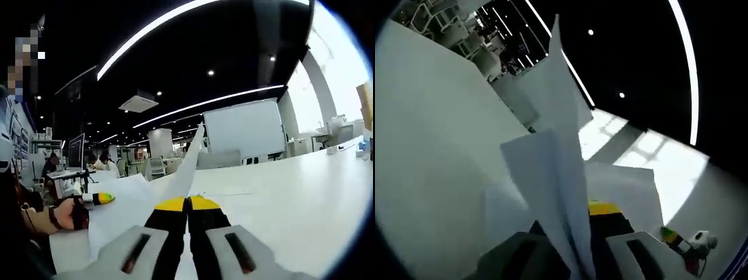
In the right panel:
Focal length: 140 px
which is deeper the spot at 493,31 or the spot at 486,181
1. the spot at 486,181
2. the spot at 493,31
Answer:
2
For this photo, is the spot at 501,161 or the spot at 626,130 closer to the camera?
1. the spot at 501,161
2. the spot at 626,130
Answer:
1
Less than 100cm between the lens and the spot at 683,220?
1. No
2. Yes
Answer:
1
